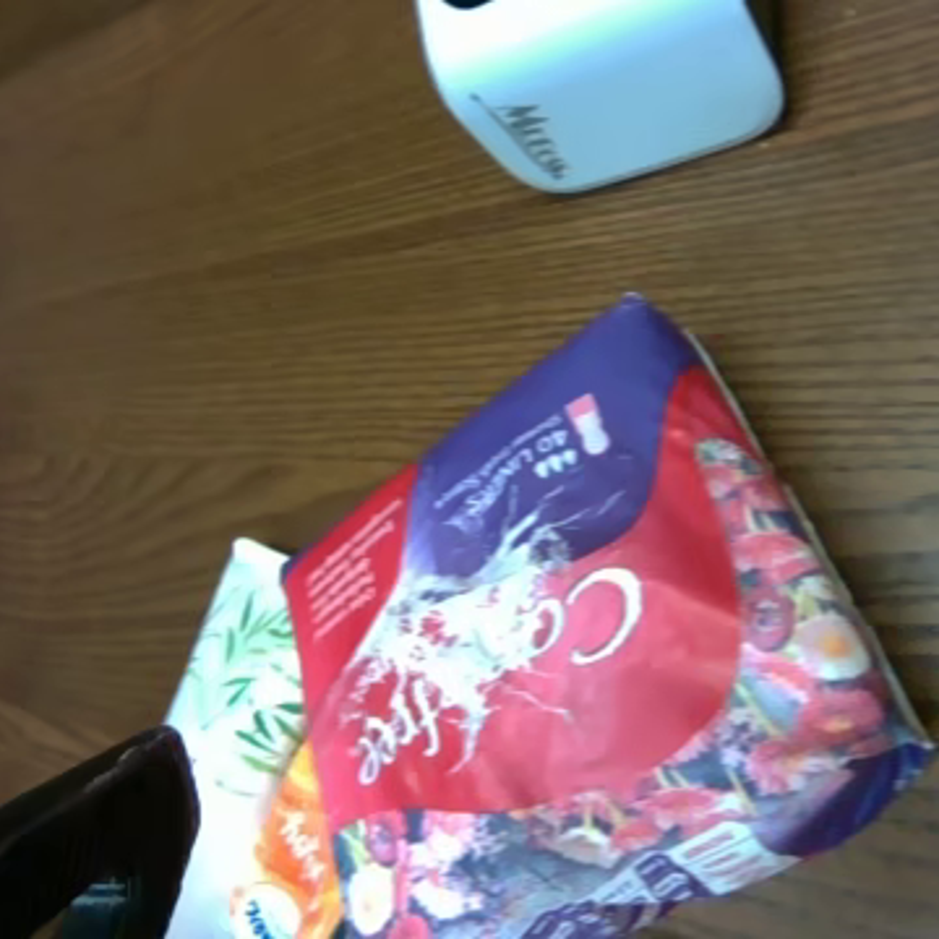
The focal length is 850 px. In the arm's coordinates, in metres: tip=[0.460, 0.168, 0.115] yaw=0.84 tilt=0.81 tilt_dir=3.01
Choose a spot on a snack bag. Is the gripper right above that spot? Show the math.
Snack bag: at (614, 726)
Going straight down, the gripper lands at: (770, 734)
Error right in the picture ≈ -0.028 m
Error up in the picture ≈ 0.000 m
Picture right, in the arm's axes = (cos(yaw), sin(yaw)) = (cos(0.84), sin(0.84)) = (0.667, 0.745)
Picture up, in the arm's axes = (-sin(yaw), cos(yaw)) = (-0.745, 0.667)
Move = error right × picture right + error up × picture up = -0.028 × (0.667, 0.745) + 0.000 × (-0.745, 0.667) = (-0.019, -0.021) m
Target = tip + move = (0.460, 0.168) + (-0.019, -0.021) = (0.441, 0.147) m
Distance to move = √((-0.019)² + (-0.021)²) = 0.028 m
Lined up (within 0.02 m)? 0.028 ≥ 0.02, so no
